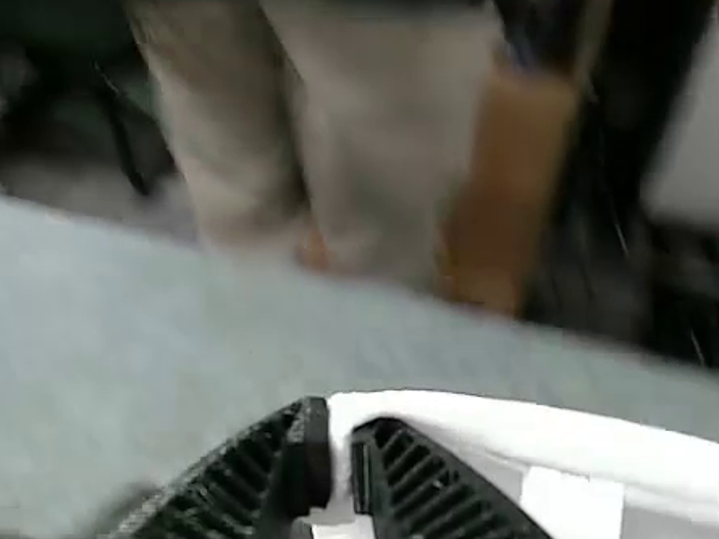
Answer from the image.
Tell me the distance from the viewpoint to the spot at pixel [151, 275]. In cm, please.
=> About 69.4 cm.
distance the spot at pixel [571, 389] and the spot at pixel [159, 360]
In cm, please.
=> 33.4 cm
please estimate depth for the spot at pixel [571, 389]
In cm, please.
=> About 57.8 cm.
